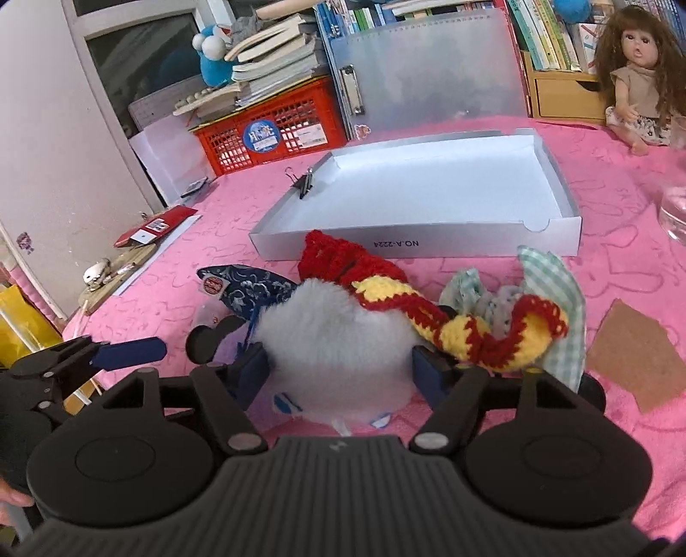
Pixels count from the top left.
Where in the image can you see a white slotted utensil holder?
white slotted utensil holder not found
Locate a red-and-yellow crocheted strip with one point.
(428, 304)
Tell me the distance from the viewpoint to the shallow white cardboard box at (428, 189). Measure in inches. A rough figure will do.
roughly 13 inches
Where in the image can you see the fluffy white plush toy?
(339, 343)
